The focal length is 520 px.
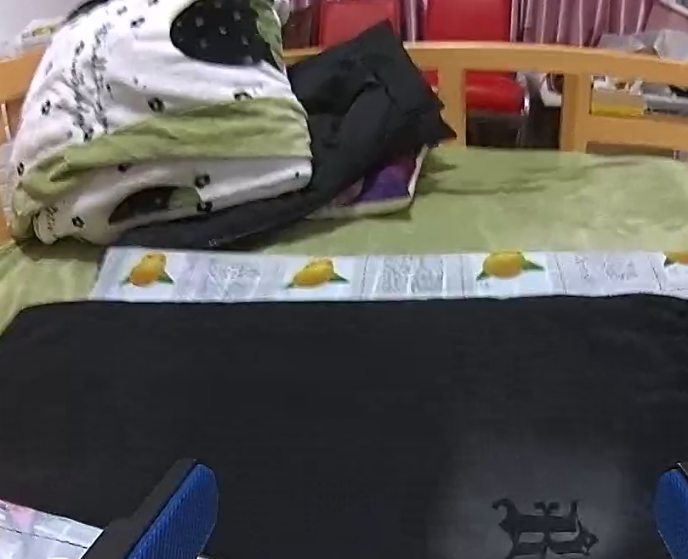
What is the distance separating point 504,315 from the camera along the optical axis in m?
0.545

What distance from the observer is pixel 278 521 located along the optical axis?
0.345 m

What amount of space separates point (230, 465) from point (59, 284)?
555 mm

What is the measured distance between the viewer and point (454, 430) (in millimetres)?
390

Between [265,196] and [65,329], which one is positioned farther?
[265,196]

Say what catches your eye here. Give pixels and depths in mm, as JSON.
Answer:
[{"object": "small logo", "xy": [545, 529], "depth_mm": 303}, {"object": "folded white-and-green quilt", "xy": [156, 128], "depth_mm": 728}]

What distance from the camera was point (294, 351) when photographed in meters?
0.533

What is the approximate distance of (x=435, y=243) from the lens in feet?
2.456

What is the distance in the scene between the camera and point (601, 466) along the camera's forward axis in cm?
33.3

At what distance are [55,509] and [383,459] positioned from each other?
0.290m

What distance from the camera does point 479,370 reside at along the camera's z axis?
0.476 metres

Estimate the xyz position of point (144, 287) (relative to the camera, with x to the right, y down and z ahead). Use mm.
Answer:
(-282, 7, 697)

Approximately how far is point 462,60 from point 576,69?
0.811 ft

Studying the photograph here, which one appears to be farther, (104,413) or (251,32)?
(251,32)

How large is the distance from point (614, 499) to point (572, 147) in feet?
3.104

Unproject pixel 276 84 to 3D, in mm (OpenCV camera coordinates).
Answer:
(-114, -306, 786)

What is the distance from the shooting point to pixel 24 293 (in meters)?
0.762
